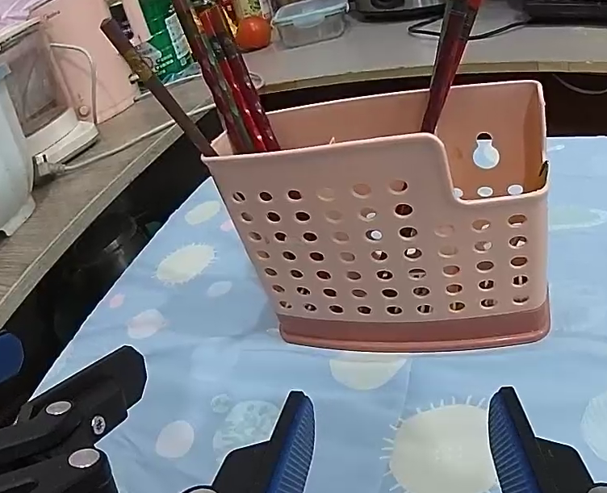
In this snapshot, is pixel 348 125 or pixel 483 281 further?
pixel 348 125

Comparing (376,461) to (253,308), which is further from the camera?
(253,308)

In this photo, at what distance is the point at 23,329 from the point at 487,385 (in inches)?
30.10

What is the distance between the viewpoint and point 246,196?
0.283m

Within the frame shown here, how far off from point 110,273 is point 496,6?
877mm

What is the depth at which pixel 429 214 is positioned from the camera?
0.248 metres

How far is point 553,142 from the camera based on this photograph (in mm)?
469

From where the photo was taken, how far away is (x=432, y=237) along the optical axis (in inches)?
10.11

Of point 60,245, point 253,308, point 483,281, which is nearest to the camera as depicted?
point 483,281

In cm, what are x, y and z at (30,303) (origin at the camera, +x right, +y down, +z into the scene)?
(-47.2, 8.6, 76.1)

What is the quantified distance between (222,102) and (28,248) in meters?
0.312

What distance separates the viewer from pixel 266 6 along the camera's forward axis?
1.125 meters

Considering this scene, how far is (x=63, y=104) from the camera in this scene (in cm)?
73.3

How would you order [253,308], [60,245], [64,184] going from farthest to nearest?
[64,184]
[60,245]
[253,308]

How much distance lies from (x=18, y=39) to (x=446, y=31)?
2.114 feet

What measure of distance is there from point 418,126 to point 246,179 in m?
0.104

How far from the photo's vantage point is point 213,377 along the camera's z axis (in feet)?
1.130

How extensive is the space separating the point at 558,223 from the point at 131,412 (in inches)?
14.22

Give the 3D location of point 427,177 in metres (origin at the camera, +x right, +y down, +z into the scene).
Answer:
(0.059, -0.033, 0.234)

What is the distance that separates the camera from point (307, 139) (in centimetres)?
31.3

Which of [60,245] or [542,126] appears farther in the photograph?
[60,245]

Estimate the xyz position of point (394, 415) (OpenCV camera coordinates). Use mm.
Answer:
(50, 97, 274)

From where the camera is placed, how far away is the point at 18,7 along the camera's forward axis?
29.96 inches
